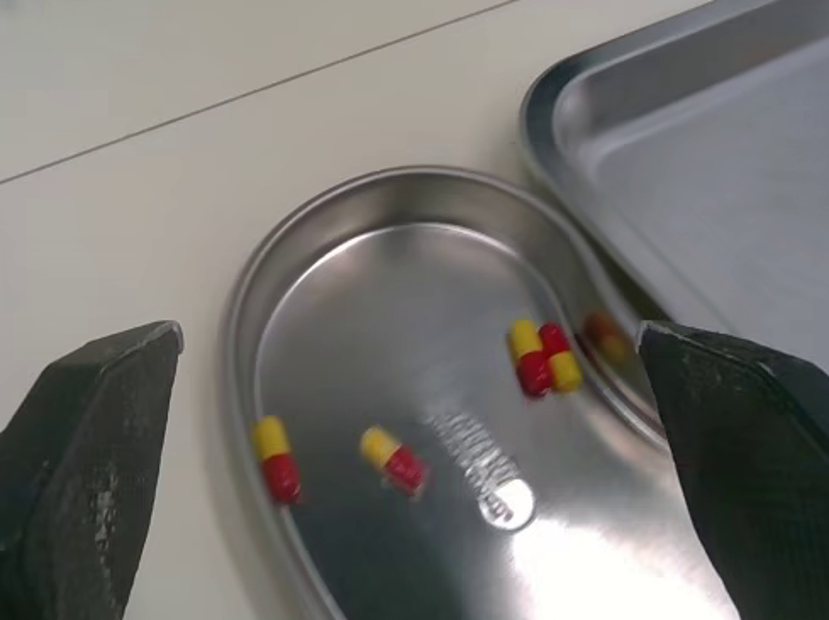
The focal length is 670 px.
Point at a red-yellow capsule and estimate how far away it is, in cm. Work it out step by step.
Position in the image: (272, 441)
Opposite edges: (263, 419), (291, 504)
Span in the image = √((291 − 263)² + (504 − 419)²) = 89 px
Actual span ≈ 2.3 cm
Distance from the camera = focal length × actual span ÷ span in the image = 670 × 2.3 ÷ 89 = 17.3 cm
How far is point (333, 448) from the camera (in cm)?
17.1
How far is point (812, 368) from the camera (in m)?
0.073
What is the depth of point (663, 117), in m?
0.239
